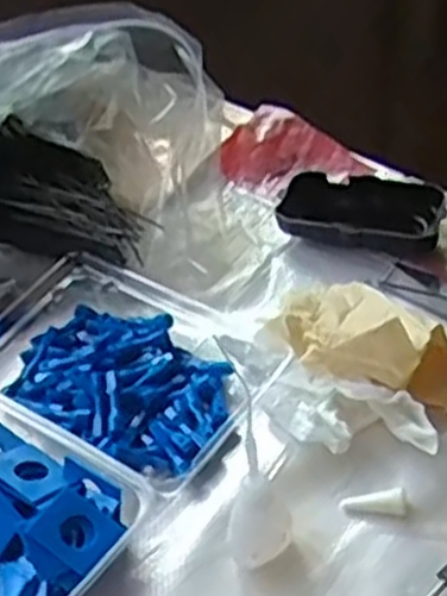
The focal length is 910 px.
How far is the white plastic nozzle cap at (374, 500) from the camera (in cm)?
48.2
